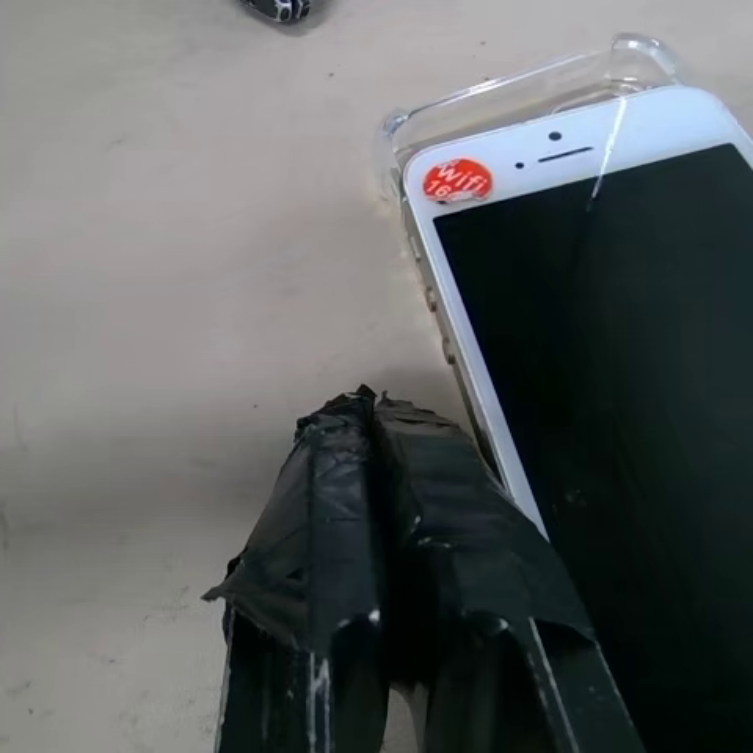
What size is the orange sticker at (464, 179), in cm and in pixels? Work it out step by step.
Actual span ≈ 1.2 cm
Edge pixels: (425, 183), (492, 177)
Apparent span = √((492 − 425)² + (183 − 177)²) = 67 px
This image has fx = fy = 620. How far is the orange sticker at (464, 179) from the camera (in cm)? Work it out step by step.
Distance = focal length × actual span ÷ apparent span = 620 × 1.2 ÷ 67 = 11.1 cm
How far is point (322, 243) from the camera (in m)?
0.117
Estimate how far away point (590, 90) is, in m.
0.121
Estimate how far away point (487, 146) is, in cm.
11.6
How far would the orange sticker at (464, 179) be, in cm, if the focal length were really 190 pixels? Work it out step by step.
Distance = focal length × actual span ÷ apparent span = 190 × 1.2 ÷ 67 = 3.4 cm
